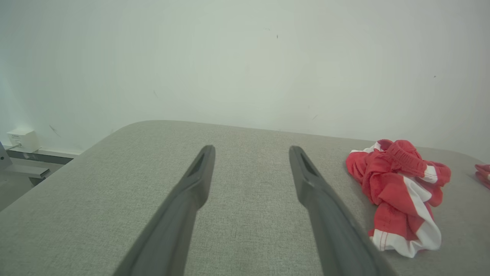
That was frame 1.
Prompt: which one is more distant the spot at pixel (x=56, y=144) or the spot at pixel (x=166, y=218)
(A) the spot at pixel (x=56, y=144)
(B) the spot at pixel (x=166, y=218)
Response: (A) the spot at pixel (x=56, y=144)

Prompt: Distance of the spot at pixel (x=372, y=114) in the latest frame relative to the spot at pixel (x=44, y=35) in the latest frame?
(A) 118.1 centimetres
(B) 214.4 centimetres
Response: (A) 118.1 centimetres

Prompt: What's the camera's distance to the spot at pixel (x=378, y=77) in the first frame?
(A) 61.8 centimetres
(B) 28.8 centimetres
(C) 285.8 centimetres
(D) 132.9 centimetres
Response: (A) 61.8 centimetres

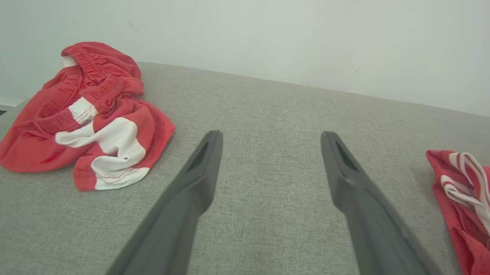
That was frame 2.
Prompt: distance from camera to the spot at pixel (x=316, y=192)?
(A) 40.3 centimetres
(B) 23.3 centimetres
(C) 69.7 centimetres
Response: (B) 23.3 centimetres

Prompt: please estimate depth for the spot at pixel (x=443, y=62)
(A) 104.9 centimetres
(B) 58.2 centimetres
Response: (B) 58.2 centimetres

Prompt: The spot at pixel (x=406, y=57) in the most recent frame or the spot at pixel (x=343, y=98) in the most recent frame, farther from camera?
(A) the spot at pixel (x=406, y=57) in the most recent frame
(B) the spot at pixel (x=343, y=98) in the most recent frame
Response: (A) the spot at pixel (x=406, y=57) in the most recent frame

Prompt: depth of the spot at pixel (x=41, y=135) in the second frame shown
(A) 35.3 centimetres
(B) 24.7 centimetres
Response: (B) 24.7 centimetres

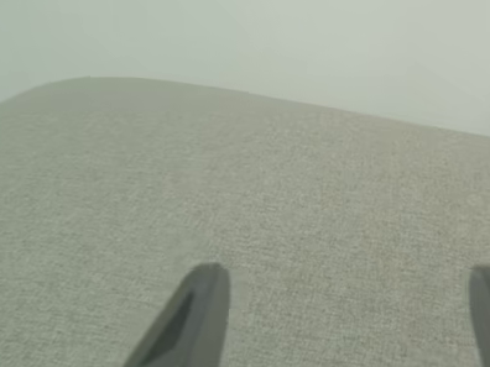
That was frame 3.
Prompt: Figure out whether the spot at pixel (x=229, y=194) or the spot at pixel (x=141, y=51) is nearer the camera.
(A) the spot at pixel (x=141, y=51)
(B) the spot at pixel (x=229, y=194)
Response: (B) the spot at pixel (x=229, y=194)

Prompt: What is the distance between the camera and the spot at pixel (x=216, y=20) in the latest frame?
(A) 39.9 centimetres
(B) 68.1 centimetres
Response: (B) 68.1 centimetres

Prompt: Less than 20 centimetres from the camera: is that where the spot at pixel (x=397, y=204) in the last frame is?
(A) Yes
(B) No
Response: (B) No

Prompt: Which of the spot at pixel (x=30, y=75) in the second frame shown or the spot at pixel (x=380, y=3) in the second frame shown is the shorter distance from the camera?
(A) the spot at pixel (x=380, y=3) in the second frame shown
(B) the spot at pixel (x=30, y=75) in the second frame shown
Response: (A) the spot at pixel (x=380, y=3) in the second frame shown

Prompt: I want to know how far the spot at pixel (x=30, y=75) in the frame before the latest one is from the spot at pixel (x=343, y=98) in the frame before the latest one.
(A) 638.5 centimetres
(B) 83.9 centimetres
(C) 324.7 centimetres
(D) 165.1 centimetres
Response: (B) 83.9 centimetres

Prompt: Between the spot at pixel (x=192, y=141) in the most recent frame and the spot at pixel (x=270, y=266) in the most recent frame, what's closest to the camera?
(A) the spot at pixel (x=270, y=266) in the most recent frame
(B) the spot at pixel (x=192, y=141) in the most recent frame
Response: (A) the spot at pixel (x=270, y=266) in the most recent frame

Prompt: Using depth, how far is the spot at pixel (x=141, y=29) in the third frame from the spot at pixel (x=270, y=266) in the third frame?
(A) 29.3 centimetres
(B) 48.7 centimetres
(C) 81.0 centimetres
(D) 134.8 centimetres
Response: (B) 48.7 centimetres

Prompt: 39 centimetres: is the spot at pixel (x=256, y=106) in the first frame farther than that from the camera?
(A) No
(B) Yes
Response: (B) Yes

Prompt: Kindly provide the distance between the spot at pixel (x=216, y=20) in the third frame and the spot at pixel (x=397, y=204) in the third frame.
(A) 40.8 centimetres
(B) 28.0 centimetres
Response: (A) 40.8 centimetres

